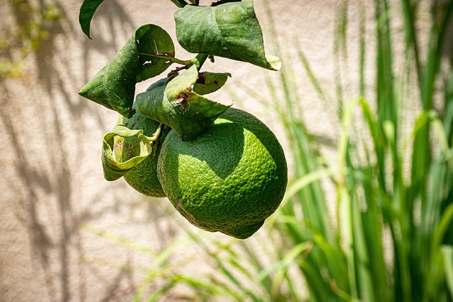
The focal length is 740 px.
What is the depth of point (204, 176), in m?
0.371
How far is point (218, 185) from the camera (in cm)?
37.0
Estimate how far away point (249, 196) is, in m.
0.371
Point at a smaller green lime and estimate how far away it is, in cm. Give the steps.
Position in the image: (149, 165)
Edges: (141, 114), (148, 195)
Size in pixels = sqrt((148 - 141)**2 + (195 - 114)**2) = 81 px
Actual size ~ 4.5 cm
Depth = focal length * actual size / size in pixels = 740 * 4.5 / 81 = 41.1 cm
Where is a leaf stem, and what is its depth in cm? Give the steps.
Position in the image: (182, 62)
Edges: (139, 54), (204, 61)
Size in pixels = sqrt((204 - 139)**2 + (61 - 54)**2) = 65 px
Actual size ~ 3.3 cm
Depth = focal length * actual size / size in pixels = 740 * 3.3 / 65 = 37.6 cm
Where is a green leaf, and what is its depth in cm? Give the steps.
Position in the image: (180, 105)
Edges: (137, 95), (218, 116)
Size in pixels = sqrt((218 - 137)**2 + (116 - 95)**2) = 84 px
Actual size ~ 4.0 cm
Depth = focal length * actual size / size in pixels = 740 * 4.0 / 84 = 35.2 cm
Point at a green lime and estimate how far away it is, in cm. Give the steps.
Position in the image: (225, 175)
Edges: (160, 180), (286, 167)
Size in pixels = sqrt((286 - 160)**2 + (180 - 167)**2) = 127 px
Actual size ~ 6.4 cm
Depth = focal length * actual size / size in pixels = 740 * 6.4 / 127 = 37.3 cm
